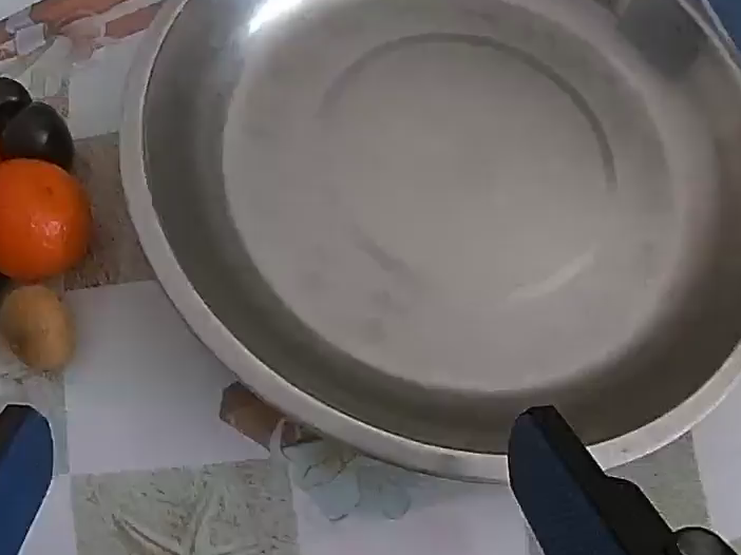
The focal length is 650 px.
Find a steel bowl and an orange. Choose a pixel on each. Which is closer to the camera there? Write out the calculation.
Steel bowl: pixel (445, 168), depth ≈ 22.5 cm
Orange: pixel (29, 206), depth ≈ 18.8 cm
Compare the depths: 18.8 < 22.5
Closer to the camera: orange
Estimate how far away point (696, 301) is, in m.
0.19
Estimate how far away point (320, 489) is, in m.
0.18
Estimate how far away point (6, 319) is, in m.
0.19
